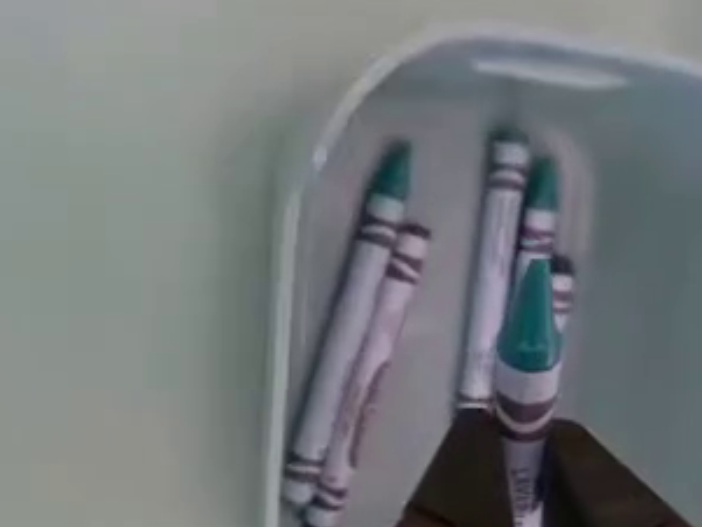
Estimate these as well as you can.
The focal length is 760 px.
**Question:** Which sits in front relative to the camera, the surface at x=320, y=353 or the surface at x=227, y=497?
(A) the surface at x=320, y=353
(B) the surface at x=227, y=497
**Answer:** B

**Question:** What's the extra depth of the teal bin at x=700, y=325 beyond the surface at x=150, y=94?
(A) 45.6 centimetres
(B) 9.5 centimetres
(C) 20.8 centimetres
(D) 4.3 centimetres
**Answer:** D

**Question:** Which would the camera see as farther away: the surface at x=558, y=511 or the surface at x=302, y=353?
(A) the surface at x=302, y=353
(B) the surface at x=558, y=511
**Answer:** A

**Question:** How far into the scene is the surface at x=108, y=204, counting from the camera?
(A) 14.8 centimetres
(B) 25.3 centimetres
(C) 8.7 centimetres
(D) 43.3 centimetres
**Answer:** A

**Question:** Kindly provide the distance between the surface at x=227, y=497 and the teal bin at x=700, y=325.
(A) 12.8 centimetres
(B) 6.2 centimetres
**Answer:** A

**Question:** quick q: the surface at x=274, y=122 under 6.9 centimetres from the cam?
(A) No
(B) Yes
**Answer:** A

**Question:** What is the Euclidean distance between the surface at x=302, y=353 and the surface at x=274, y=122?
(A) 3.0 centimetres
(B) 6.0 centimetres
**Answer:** B

